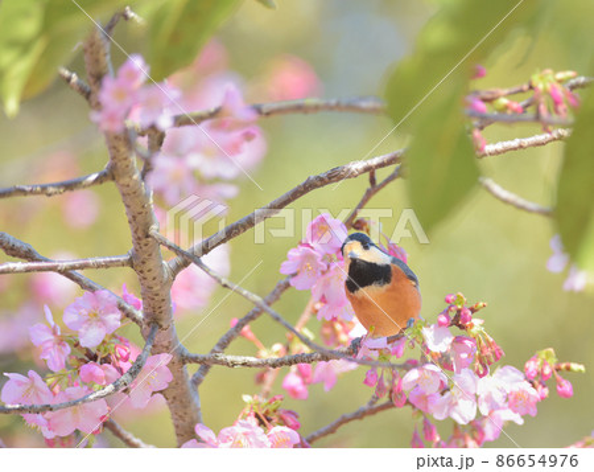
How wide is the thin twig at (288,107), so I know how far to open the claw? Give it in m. 0.008 m
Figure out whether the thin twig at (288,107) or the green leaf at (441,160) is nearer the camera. the green leaf
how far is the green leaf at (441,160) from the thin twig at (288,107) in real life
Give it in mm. 230 mm
